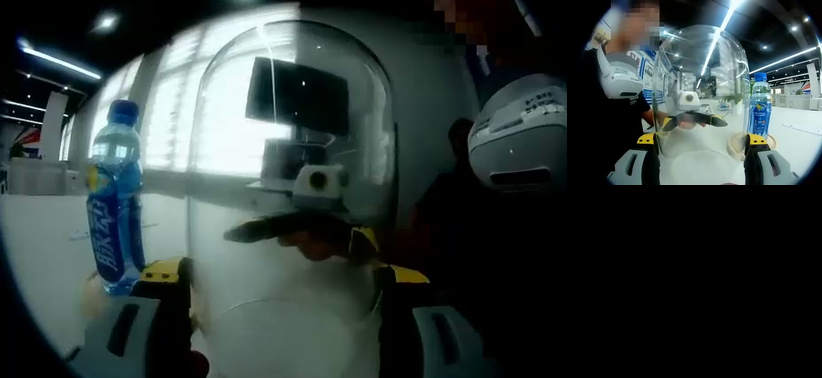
### Next: pixel x=650, y=75 or the blue-capped Mizone bottle seen at x=760, y=105, which is closer to the camera?
the blue-capped Mizone bottle seen at x=760, y=105

### Is pixel x=646, y=83 less than 4000 mm out from the lens?
yes

### Quick one: depth of pixel x=761, y=112?
162 mm

### distance camera pixel x=759, y=97
170 mm

### Need depth of pixel x=742, y=41 from the camera.
2054 mm

